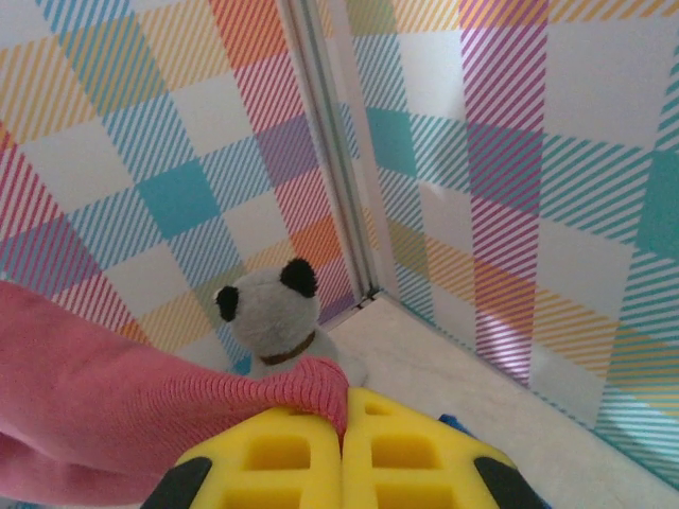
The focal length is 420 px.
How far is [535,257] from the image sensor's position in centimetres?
44.4

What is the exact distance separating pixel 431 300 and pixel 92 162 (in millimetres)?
508

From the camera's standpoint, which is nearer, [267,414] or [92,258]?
[267,414]

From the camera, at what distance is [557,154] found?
0.365 metres

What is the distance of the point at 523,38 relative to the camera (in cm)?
34.1

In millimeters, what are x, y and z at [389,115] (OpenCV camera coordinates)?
(71, -180, 531)

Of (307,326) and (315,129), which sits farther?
(315,129)

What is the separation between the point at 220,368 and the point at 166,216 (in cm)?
28.7

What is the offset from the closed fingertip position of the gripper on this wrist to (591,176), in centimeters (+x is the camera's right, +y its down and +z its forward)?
(21.6, -10.2, 25.7)

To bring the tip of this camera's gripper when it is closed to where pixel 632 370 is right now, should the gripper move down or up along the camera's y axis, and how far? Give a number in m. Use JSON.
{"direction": "down", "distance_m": 0.079}

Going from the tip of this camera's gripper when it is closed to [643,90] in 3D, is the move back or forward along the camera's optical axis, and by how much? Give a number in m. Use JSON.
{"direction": "forward", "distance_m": 0.196}

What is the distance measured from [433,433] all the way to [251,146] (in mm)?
572

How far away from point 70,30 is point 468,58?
16.18 inches

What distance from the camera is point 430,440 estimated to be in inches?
2.68

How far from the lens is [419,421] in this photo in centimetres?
7.3

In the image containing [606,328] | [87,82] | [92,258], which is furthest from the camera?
[92,258]

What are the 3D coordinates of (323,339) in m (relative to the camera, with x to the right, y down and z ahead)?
(-0.015, 0.108, 0.539)

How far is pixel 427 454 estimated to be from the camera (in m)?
0.069

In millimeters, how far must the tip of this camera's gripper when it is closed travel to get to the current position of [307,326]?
420

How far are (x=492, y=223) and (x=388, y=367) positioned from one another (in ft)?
0.898

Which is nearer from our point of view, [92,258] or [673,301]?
[673,301]

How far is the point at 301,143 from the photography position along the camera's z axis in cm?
63.7

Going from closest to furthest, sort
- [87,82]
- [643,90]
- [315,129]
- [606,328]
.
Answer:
[643,90] < [606,328] < [87,82] < [315,129]

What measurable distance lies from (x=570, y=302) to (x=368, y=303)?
1.297 feet

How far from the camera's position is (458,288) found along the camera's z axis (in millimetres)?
587

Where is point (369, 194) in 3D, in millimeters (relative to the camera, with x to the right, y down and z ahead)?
(56, -98, 666)

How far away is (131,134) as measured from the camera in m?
0.502
